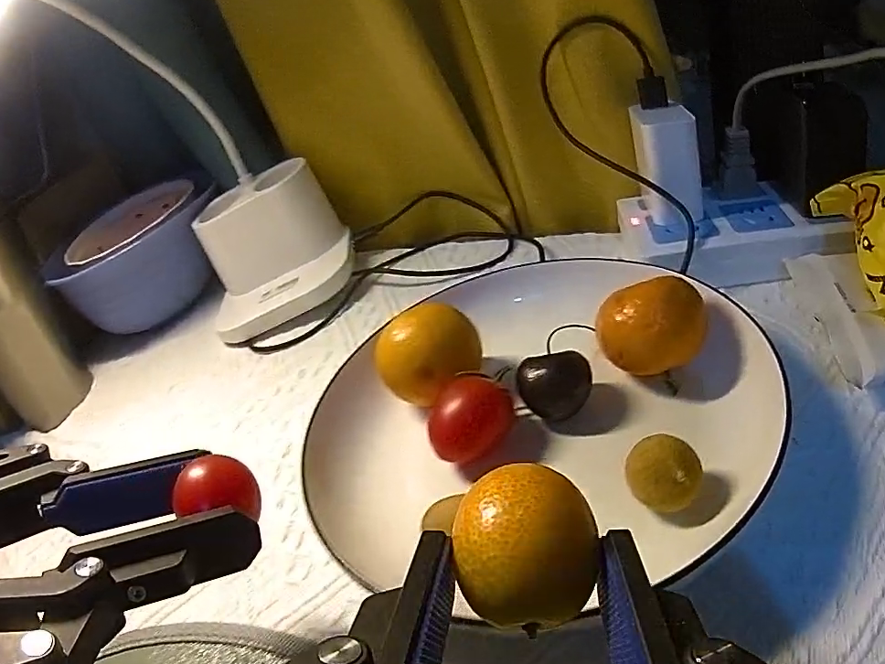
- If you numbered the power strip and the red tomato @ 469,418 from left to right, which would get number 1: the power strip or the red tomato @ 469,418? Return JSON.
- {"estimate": "the red tomato"}
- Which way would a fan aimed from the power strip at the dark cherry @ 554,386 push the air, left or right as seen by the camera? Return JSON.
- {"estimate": "left"}
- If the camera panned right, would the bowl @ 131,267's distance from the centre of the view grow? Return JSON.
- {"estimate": "yes"}
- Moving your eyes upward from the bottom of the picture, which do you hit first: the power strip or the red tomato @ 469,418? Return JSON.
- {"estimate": "the red tomato"}
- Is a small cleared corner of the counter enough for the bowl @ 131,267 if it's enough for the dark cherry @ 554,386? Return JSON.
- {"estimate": "no"}
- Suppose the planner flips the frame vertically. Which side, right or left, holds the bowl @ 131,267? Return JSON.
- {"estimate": "left"}
